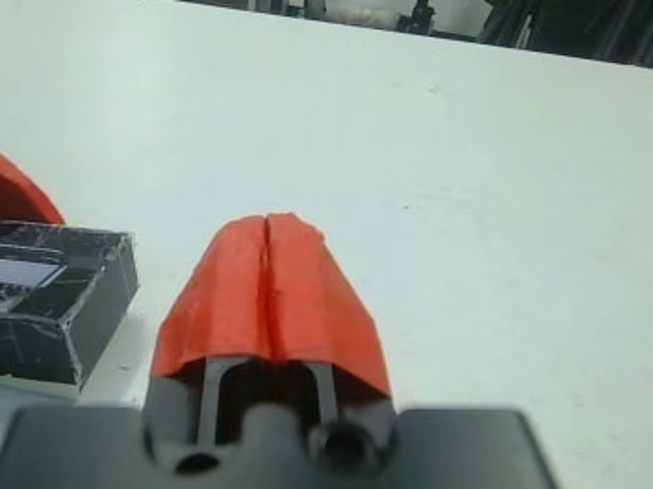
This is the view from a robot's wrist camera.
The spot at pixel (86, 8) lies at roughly 16.3 in from the camera.
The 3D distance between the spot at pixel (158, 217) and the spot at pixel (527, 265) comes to 6.0 in.
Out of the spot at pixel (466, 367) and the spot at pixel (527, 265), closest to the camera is the spot at pixel (466, 367).
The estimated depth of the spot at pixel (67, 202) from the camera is 8.7 in.
